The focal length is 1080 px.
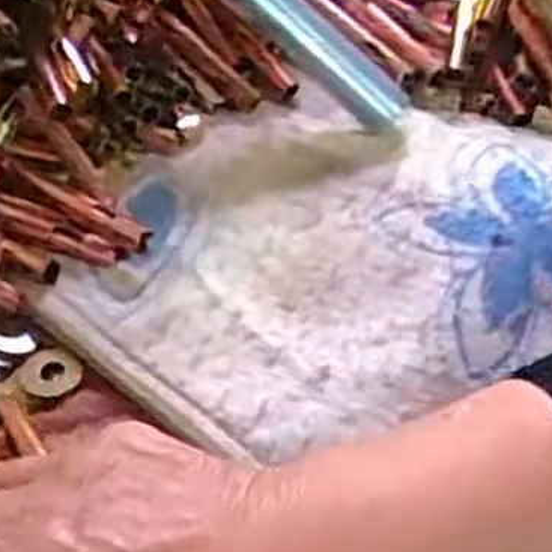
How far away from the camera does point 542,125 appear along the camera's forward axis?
530 millimetres

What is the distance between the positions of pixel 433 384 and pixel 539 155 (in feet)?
0.482

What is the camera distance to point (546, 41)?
0.533 m

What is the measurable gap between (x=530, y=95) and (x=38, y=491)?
334 mm

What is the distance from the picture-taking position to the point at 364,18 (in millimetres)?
546

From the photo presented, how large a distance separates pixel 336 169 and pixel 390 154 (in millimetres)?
26

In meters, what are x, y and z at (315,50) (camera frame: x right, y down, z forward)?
(0.018, -0.106, 0.505)

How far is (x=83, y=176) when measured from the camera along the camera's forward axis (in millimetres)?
456

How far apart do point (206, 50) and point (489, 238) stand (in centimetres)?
17.0

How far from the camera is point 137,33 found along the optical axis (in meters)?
0.516

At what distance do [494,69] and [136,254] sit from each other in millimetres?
204

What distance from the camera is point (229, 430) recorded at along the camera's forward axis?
0.389m

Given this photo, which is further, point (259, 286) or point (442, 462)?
point (259, 286)

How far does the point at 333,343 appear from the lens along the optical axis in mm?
417

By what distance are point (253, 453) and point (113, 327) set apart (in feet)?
0.274

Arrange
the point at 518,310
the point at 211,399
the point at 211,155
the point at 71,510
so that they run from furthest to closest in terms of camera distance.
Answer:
the point at 211,155, the point at 518,310, the point at 211,399, the point at 71,510

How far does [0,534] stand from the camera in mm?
289

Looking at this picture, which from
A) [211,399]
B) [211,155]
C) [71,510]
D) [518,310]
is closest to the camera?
[71,510]

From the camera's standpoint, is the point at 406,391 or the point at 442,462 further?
the point at 406,391

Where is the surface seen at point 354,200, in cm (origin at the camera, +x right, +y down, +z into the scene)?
(3.4, -3.3, 47.6)

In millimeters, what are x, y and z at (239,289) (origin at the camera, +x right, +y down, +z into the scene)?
(-15, 5, 440)

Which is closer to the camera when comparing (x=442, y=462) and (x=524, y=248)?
(x=442, y=462)

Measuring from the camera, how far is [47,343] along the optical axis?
0.436 meters
